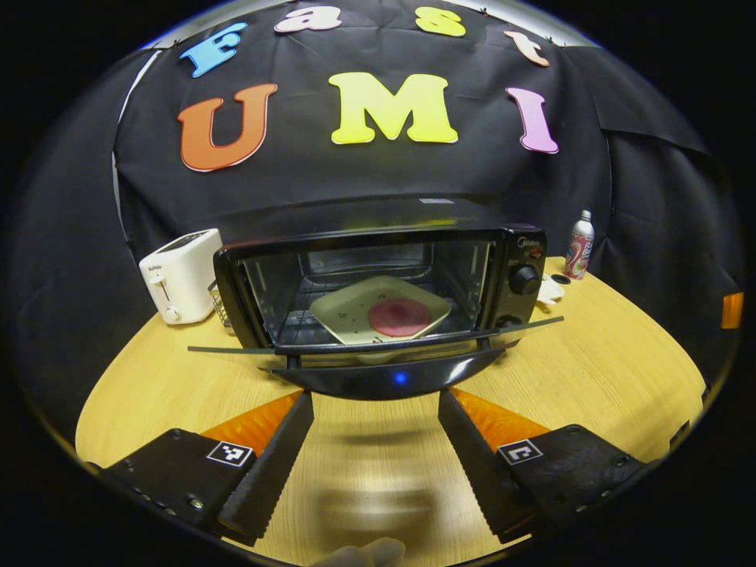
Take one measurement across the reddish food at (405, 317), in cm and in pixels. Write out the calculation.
Real size ≈ 7.0 cm
Opposite edges: (368, 317), (431, 317)
Apparent size = 431 - 368 = 63 px
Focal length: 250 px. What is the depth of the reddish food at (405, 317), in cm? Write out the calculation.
Depth = focal length × real size / apparent size = 250 × 7.0 / 63 = 27.8 cm
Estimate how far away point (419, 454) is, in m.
0.181
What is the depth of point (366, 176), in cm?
54.0
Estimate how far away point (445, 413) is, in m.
0.127
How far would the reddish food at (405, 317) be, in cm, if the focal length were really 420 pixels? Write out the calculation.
Depth = focal length × real size / apparent size = 420 × 7.0 / 63 = 46.7 cm
